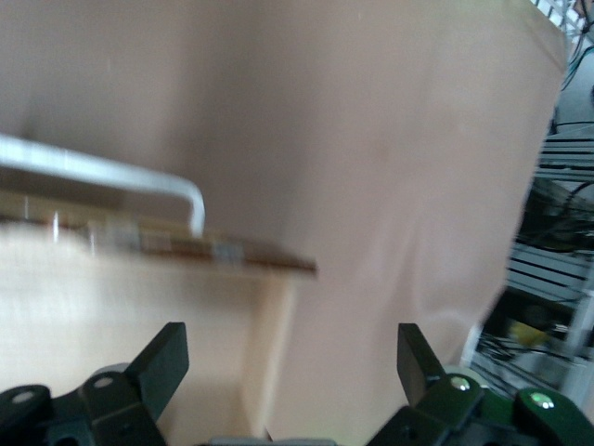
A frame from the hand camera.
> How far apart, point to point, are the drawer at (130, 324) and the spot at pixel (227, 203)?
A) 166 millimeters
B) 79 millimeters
A
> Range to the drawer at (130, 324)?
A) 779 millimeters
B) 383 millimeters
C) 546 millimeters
B
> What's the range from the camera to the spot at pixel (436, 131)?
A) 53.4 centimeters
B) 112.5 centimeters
A
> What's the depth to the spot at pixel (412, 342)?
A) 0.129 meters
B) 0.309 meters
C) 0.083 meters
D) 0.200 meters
A
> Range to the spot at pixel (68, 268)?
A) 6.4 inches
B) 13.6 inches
B
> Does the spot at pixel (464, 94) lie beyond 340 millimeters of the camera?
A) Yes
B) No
A
